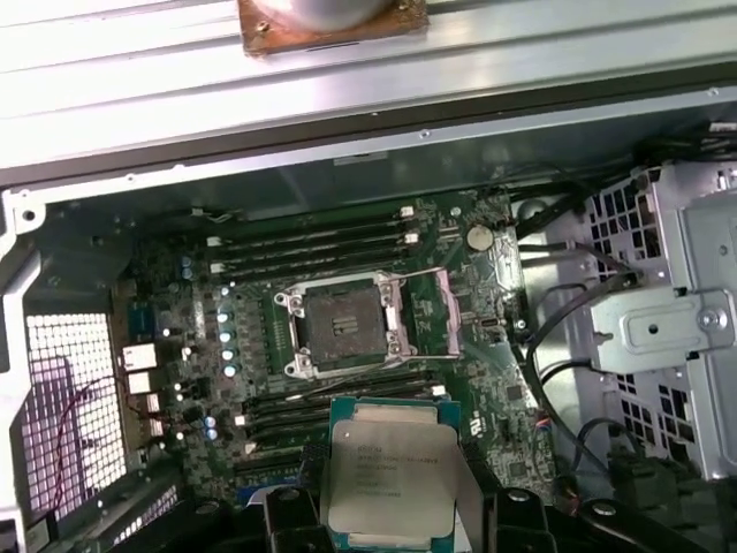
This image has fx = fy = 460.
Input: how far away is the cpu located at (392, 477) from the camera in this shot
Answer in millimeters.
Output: about 153 mm
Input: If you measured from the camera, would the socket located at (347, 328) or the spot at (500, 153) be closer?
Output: the spot at (500, 153)
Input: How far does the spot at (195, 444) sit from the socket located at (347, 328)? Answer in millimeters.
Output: about 147 mm
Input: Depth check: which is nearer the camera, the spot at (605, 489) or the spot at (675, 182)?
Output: the spot at (675, 182)
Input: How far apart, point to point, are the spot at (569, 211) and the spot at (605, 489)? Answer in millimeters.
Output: about 220 mm
